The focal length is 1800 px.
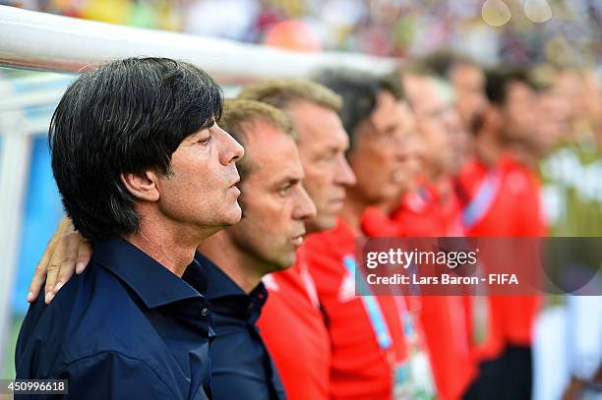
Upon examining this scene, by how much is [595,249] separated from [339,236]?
4721 mm

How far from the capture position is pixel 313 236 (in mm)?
5848

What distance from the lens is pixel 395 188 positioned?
267 inches

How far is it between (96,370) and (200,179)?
1.89 feet

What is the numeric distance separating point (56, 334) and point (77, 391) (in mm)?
179

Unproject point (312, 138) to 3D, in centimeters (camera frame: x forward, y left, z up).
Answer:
(531, -3, 18)

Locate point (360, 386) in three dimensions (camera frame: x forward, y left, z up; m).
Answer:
(5.48, -0.18, -0.57)

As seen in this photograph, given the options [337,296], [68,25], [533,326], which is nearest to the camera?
[68,25]

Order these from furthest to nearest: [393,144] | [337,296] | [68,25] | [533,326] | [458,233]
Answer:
[533,326], [458,233], [393,144], [337,296], [68,25]

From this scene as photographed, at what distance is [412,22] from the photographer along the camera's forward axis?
59.0ft

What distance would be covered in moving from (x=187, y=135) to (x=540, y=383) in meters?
7.86

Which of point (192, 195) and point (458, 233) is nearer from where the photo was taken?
point (192, 195)

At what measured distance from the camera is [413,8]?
60.2 ft

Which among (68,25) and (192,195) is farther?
(68,25)

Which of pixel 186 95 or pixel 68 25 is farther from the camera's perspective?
pixel 68 25

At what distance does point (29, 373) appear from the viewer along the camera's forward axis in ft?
9.95

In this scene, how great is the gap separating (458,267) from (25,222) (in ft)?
4.17

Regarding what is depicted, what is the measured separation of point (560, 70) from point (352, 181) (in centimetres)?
1032

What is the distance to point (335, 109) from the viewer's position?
5668mm

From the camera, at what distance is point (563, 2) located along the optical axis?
63.8 ft

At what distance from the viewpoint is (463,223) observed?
997 cm

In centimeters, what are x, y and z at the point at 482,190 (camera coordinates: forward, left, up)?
(1038, -104, 6)

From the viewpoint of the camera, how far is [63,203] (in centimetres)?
337
